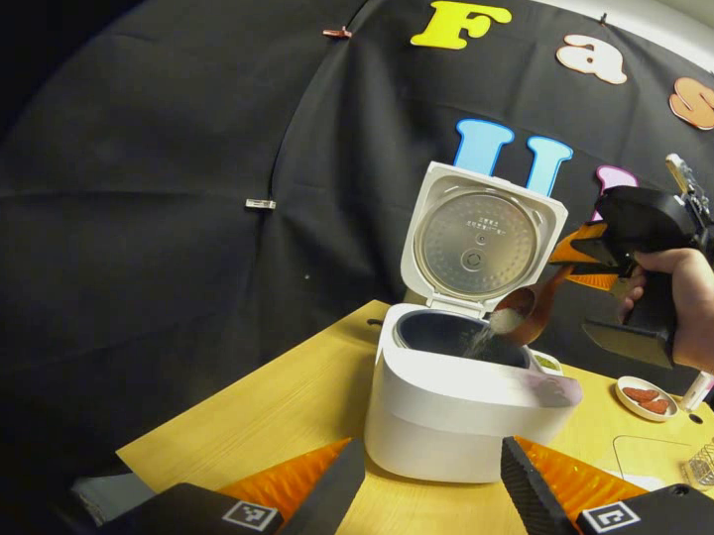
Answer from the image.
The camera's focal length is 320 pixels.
the rice cooker at (452, 411)/the lid at (482, 238) closer to camera - the rice cooker
point (591, 157) depth - 614 mm
point-to-point distance the lid at (482, 238)–the rice cooker at (452, 411) - 323 mm
shallower of point (572, 507) and point (500, 293) - point (572, 507)
point (387, 326)/point (468, 376) closer to camera - point (468, 376)
foreground pick, point (341, 86) vs point (598, 446) - point (598, 446)
range point (598, 446) to point (468, 376) - 380 mm
